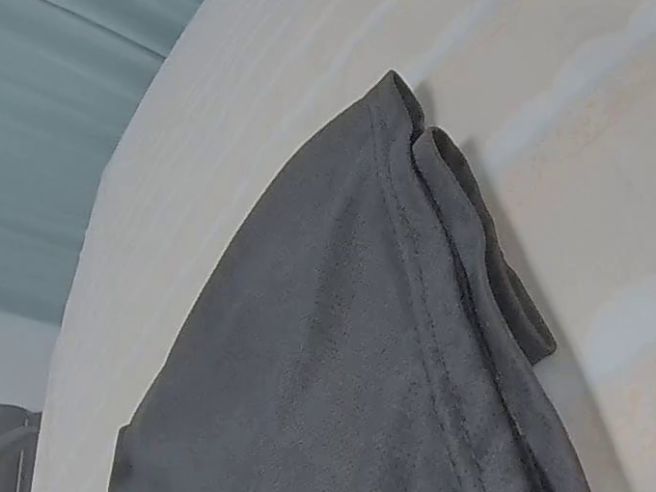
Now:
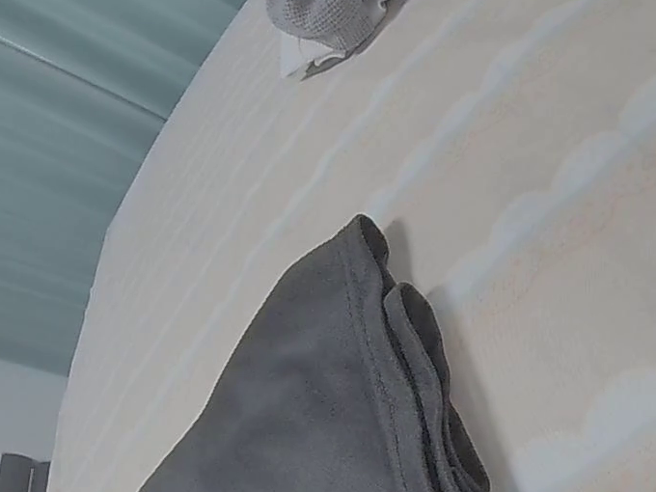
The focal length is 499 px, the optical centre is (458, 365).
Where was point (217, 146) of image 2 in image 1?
[224, 64]
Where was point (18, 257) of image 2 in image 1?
[15, 202]
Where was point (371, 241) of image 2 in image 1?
[404, 95]
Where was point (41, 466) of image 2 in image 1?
[35, 416]
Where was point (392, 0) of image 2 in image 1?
out of view
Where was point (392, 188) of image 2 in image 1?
[427, 57]
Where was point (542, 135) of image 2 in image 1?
out of view
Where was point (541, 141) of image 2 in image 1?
out of view
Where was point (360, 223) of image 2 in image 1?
[392, 79]
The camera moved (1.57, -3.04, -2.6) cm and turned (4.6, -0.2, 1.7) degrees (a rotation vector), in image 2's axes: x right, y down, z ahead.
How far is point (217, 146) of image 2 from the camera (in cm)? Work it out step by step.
Same point in image 1: (224, 64)
Lens distortion: too large to triangulate
Depth ≈ 52.6 cm
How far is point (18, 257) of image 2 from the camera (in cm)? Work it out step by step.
Same point in image 1: (15, 202)
Lens distortion: too large to triangulate
Depth ≈ 158.0 cm
